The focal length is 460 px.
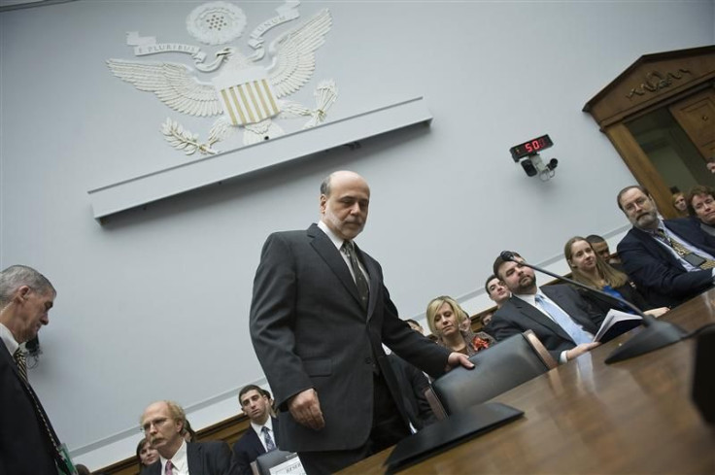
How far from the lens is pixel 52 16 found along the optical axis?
4.44 m

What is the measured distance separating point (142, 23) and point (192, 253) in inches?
94.6

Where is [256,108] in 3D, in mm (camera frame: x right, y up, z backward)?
(-966, 1241, -4438)

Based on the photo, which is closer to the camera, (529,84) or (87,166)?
(87,166)

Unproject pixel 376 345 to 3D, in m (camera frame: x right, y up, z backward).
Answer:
(0.05, -0.31, -1.33)

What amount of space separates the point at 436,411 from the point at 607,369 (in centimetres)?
55

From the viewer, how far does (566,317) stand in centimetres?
222

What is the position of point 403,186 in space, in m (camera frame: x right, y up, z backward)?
(0.44, 0.50, -4.45)

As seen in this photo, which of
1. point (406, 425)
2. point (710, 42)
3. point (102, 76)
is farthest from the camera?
point (710, 42)

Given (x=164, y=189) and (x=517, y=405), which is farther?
(x=164, y=189)

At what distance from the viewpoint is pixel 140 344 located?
373cm

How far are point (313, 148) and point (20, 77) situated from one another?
107 inches

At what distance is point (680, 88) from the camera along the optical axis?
15.9ft

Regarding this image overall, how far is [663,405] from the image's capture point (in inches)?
21.2

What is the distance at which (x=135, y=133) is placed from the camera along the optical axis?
4.23 meters

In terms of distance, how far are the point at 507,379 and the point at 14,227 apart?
413 cm

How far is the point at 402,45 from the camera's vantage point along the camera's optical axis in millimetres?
4832

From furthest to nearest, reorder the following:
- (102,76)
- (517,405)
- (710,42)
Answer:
(710,42) → (102,76) → (517,405)

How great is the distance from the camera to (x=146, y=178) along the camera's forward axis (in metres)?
4.01

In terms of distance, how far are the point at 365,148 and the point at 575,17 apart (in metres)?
2.85

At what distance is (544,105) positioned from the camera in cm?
482

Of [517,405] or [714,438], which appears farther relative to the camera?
[517,405]

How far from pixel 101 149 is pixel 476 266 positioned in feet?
11.7
